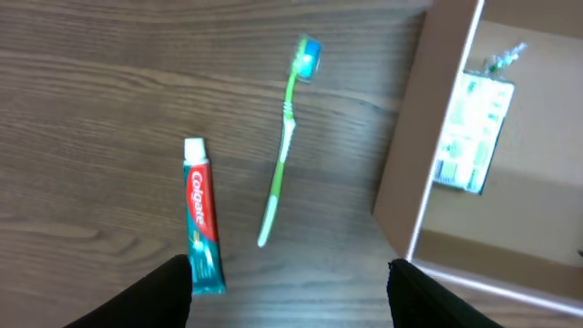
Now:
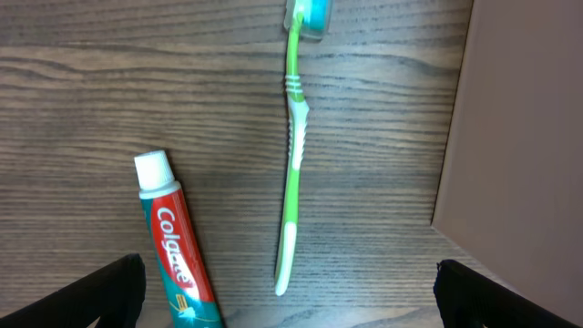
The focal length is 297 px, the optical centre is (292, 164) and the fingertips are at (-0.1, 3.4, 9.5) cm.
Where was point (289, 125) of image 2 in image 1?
[282, 133]
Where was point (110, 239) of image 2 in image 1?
[160, 191]
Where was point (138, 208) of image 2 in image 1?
[180, 172]
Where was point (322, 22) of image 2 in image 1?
[310, 73]
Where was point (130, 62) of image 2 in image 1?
[192, 82]
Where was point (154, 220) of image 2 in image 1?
[189, 179]
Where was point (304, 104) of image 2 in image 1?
[293, 121]
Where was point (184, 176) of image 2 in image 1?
[212, 156]
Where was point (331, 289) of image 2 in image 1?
[296, 251]
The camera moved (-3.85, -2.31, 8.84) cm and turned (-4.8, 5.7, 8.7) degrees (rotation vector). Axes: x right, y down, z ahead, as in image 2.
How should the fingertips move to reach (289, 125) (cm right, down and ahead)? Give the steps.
Same point in image 1: (282, 133)
Lens distortion: small
Without the rotation = (282, 133) rotated by (4.8, -5.7, -8.7) degrees = (245, 111)
Disparity in x = 245 - 289 = -44 px
Pixels from centre = 245 - 292 = -47 px
Depth = (focal length · move right - pixels from centre · move ahead) / disparity = (297 · (-3.85) - (-47) · 8.84) / (-44) = (-1143.45 - (-415.48)) / (-44) = -727.97 / (-44) = 16.5 cm
Right of the camera = (x - centre x) · depth / focal length = (289 - 292) · 16.5 / 297 = -0.2 cm
Down from the camera = (y - centre y) · depth / focal length = (125 - 164) · 16.5 / 297 = -2.2 cm
Offset = (right, down, depth) - fingertips = (-0.2, -2.2, 16.5) - (-0.1, 3.4, 9.5) = (-0.1, -5.6, 7.0) cm
Between the fingers? no
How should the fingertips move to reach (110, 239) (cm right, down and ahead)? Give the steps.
Same point in image 1: (160, 191)
Lens distortion: small
Without the rotation = (160, 191) rotated by (4.8, -5.7, -8.7) degrees = (128, 190)
Disparity in y = 190 - 239 = -49 px
Pixels from centre = 190 - 164 = 26 px
Depth = (focal length · move down - pixels from centre · move ahead) / disparity = (297 · (-2.31) - 26 · 8.84) / (-49) = (-686.07 - 229.84) / (-49) = -915.91 / (-49) = 18.7 cm
Right of the camera = (x - centre x) · depth / focal length = (110 - 292) · 18.7 / 297 = -11.5 cm
Down from the camera = (y - centre y) · depth / focal length = (239 - 164) · 18.7 / 297 = 4.7 cm
Offset = (right, down, depth) - fingertips = (-11.5, 4.7, 18.7) - (-0.1, 3.4, 9.5) = (-11.4, 1.3, 9.2) cm
Between the fingers? no
